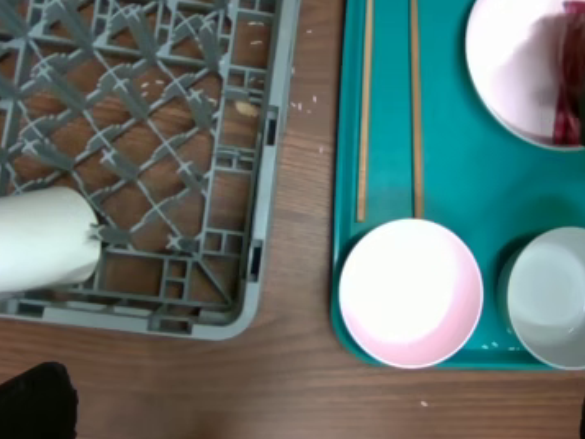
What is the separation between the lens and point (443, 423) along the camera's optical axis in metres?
0.47

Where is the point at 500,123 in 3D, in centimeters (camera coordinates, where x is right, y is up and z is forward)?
(20.0, 9.2, 49.4)

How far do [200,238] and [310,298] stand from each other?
10.9cm

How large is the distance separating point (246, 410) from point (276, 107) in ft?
0.84

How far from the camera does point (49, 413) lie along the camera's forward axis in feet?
0.30

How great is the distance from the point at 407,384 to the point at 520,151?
243 mm

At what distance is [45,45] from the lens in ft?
1.51

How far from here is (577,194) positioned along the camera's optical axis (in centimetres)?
49.5

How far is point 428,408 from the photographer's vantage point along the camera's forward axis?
1.548 feet

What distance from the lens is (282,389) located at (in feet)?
1.52

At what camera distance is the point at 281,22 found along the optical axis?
382 mm

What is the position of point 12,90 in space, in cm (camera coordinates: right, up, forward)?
(-22.5, 10.4, 44.2)

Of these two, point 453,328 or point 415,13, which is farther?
point 415,13

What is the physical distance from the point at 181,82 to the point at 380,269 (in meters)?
0.24

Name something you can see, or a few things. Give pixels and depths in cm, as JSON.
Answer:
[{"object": "white cup", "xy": [13, 243], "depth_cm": 35.4}]

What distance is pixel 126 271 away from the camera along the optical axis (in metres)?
0.46

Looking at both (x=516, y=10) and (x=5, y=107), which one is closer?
(x=5, y=107)
